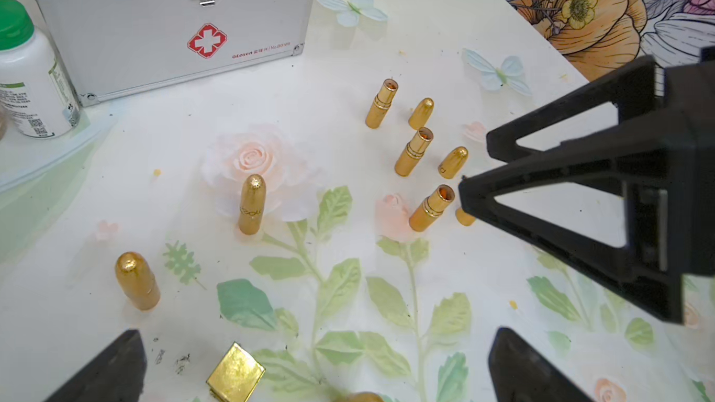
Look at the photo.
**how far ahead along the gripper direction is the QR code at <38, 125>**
Around 218 mm forward.

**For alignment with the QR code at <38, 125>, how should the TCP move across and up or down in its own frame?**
It's 243 mm left and 31 mm down.

